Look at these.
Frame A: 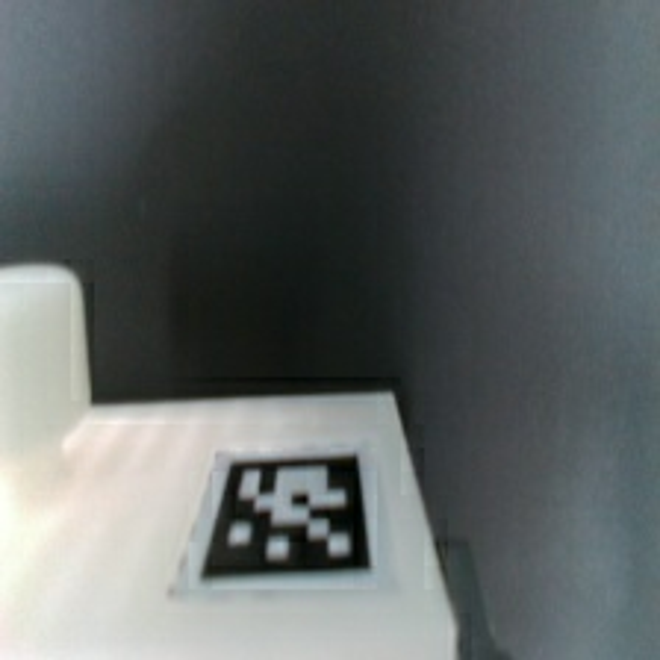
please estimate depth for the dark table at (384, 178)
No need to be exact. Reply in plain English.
Seen from the camera, the dark table at (384, 178) lies at a depth of 8 centimeters.
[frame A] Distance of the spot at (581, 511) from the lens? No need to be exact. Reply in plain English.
Along the camera's viewing axis, the spot at (581, 511) is 9 centimeters out.
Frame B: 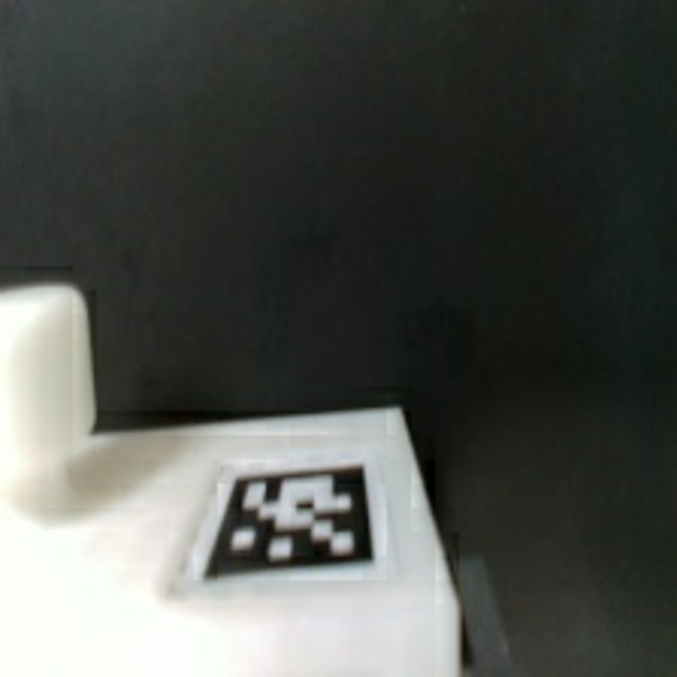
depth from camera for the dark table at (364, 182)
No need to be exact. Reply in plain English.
The camera is separated from the dark table at (364, 182) by 9 centimeters.
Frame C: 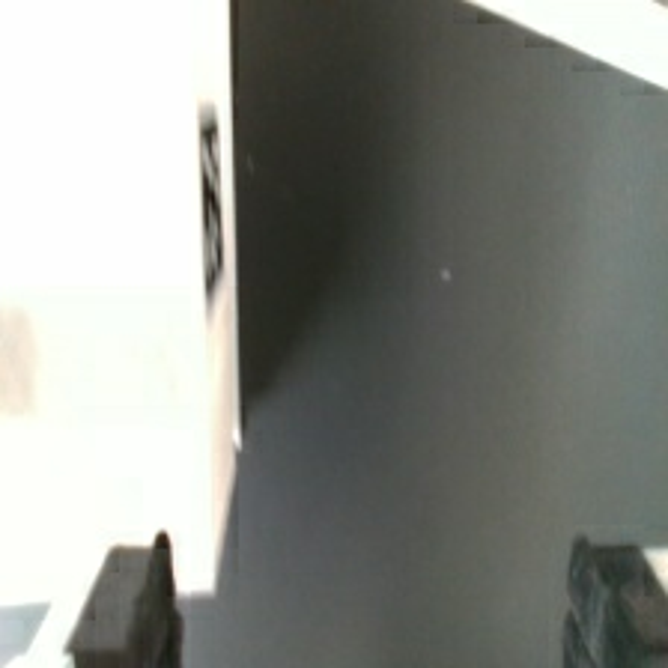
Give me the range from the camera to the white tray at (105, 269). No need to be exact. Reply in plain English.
The depth of the white tray at (105, 269) is 13 centimeters.
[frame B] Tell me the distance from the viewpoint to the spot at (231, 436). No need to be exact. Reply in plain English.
The range from the camera to the spot at (231, 436) is 8 centimeters.
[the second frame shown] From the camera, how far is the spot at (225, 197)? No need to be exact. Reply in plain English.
The distance between the lens and the spot at (225, 197) is 9 centimeters.
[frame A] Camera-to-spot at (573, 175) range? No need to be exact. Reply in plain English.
As far as I can tell, the spot at (573, 175) is 8 centimeters from the camera.
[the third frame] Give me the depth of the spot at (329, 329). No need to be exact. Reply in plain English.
The depth of the spot at (329, 329) is 14 centimeters.
